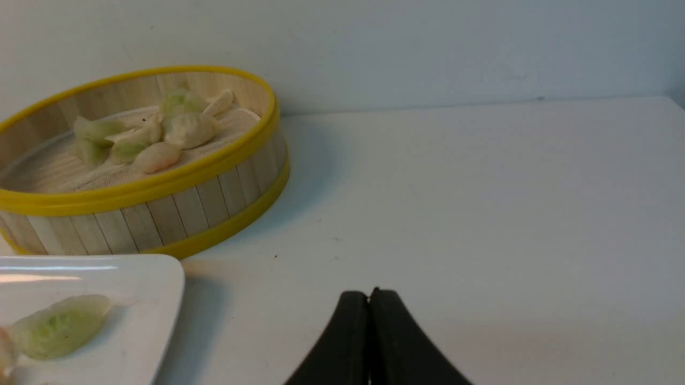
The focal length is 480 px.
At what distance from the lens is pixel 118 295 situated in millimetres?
343

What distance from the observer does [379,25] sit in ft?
1.688

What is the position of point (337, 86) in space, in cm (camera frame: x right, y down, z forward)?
(-1.7, -13.2, 56.0)

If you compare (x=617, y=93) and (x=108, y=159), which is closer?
(x=108, y=159)

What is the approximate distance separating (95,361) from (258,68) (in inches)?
14.18

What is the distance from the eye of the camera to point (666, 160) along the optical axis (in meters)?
0.437

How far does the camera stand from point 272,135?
0.426 m

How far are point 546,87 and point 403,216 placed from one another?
0.262 m

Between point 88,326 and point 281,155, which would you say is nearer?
point 88,326

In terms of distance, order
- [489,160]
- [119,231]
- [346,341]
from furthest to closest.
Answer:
1. [489,160]
2. [119,231]
3. [346,341]

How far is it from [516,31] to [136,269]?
426mm

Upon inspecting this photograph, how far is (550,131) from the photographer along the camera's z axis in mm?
500

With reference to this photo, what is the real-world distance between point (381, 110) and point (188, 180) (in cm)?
28.2

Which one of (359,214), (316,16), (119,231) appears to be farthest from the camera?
(316,16)

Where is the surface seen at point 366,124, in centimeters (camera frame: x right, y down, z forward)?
(1.5, -8.7, 55.2)

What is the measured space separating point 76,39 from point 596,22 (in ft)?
1.839

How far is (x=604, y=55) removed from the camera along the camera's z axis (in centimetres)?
51.5

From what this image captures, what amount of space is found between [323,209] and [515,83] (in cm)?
27.5

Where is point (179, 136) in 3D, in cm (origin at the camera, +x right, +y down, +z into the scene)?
(-16.7, -6.3, 46.9)

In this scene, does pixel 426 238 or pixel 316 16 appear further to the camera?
pixel 316 16

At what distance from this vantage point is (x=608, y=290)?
1.045ft

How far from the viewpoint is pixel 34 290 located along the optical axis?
35.7 centimetres

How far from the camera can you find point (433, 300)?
0.325 meters
